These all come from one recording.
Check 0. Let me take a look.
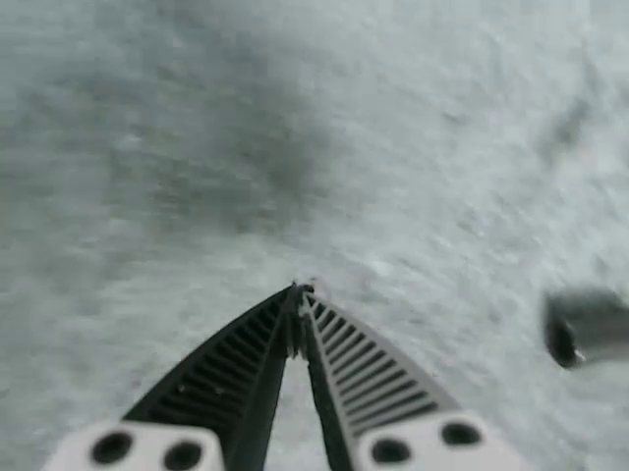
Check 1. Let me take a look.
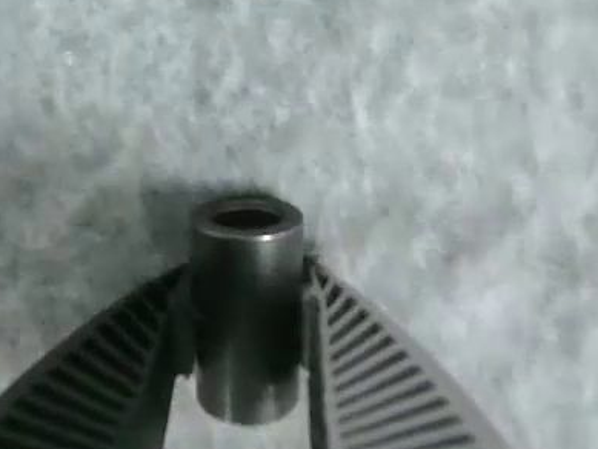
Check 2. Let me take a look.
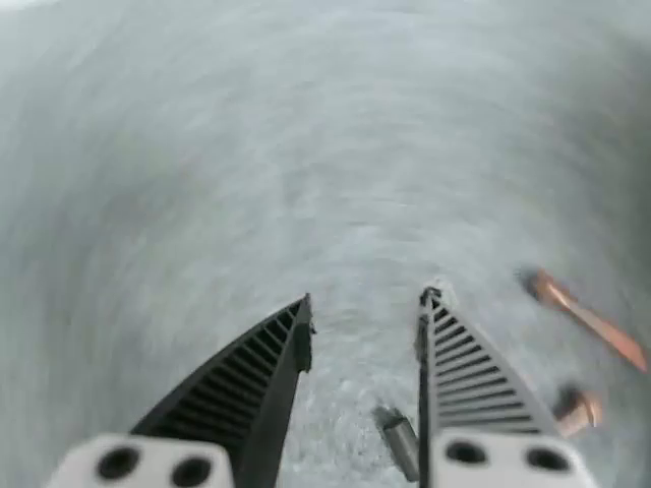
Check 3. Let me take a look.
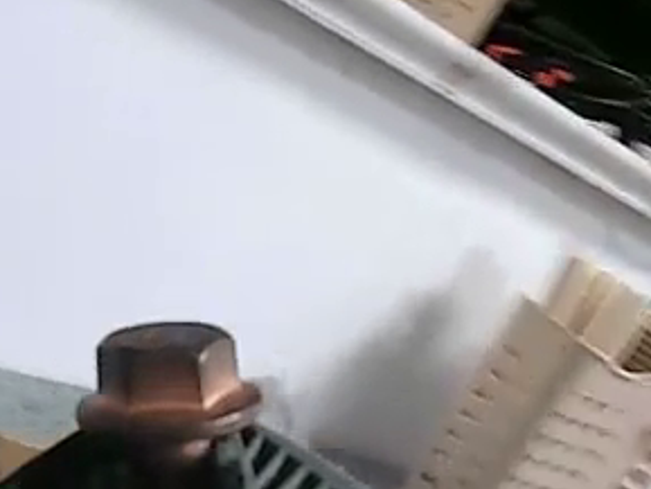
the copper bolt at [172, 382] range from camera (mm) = 119
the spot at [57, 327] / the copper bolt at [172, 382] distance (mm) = 426
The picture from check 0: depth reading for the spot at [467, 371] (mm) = 158
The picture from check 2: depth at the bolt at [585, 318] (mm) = 293
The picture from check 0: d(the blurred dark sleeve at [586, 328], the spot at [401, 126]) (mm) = 94
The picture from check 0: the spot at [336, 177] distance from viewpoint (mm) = 155
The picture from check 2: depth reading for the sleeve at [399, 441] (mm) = 290
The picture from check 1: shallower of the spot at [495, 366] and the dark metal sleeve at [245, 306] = dark metal sleeve at [245, 306]
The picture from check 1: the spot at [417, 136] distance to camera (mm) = 110
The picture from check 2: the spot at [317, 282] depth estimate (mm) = 321
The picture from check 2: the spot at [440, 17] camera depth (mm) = 343
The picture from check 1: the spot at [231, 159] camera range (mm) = 111
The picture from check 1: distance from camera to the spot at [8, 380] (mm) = 130
